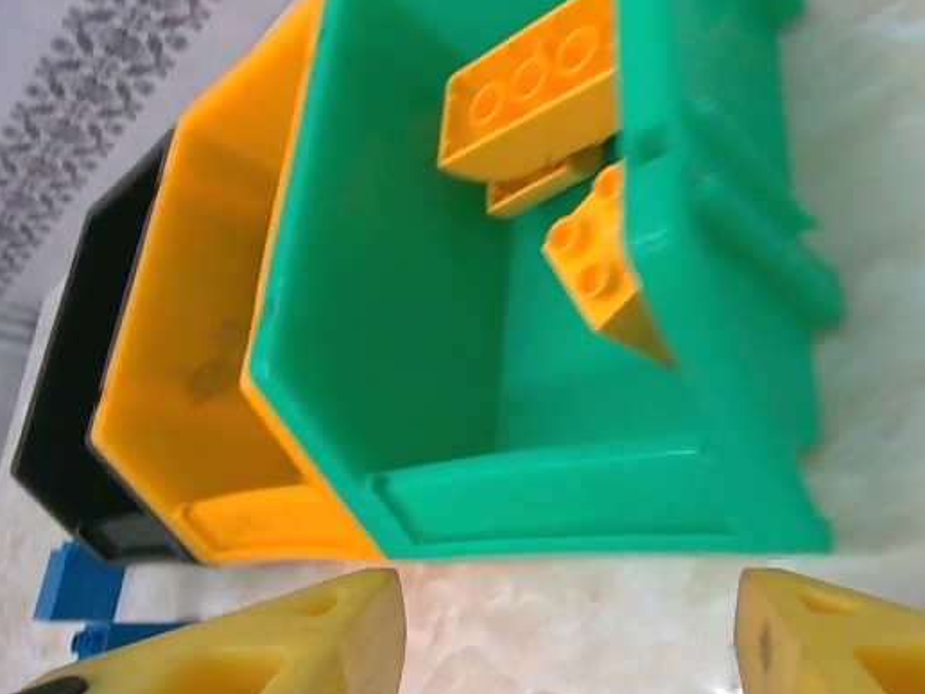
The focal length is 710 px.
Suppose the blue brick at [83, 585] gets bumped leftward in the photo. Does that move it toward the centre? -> no
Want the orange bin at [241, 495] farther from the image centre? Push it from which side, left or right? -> right
